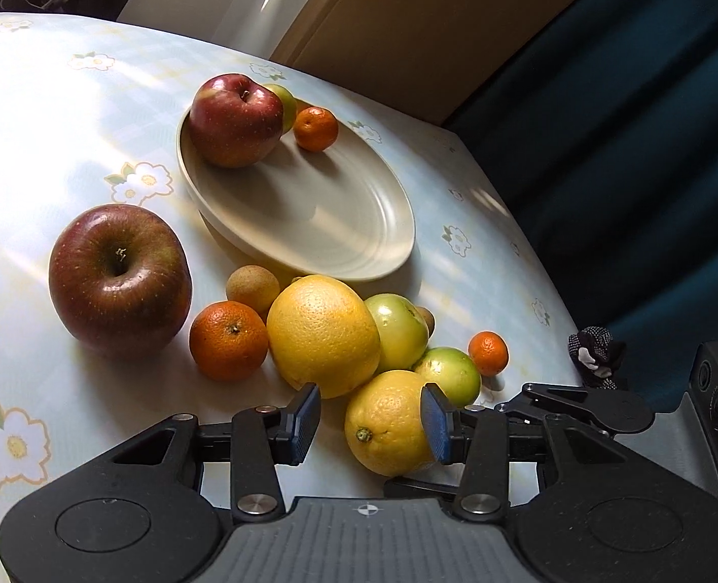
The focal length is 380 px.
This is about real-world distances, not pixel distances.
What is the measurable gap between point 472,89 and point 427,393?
625 mm

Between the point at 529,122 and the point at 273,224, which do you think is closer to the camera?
the point at 273,224

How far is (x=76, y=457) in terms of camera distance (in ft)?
0.38

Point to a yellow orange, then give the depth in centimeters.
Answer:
(388, 424), 16.7 centimeters

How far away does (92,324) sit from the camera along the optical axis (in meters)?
0.11

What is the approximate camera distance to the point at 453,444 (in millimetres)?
99

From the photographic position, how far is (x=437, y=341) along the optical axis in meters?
0.29

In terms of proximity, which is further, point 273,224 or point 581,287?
point 581,287

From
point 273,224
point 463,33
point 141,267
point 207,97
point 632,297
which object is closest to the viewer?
point 141,267

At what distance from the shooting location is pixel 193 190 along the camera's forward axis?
0.639 ft

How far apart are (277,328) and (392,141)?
0.35 metres

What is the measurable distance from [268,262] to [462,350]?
18.0 cm

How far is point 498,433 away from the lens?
87 millimetres

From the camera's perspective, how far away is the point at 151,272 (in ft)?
0.41

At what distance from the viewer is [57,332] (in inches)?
5.35

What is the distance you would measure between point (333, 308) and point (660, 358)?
1.815 ft

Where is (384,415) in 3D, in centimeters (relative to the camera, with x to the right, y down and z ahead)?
(1.2, 5.7, 16.9)

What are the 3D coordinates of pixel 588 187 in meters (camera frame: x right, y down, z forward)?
(0.387, -0.179, 0.541)
